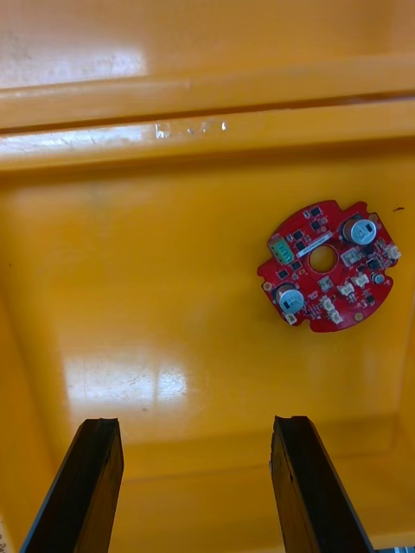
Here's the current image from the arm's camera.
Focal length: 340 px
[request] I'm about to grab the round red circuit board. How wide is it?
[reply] approximately 9.1 cm
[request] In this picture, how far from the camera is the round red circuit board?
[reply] approximately 23.9 cm
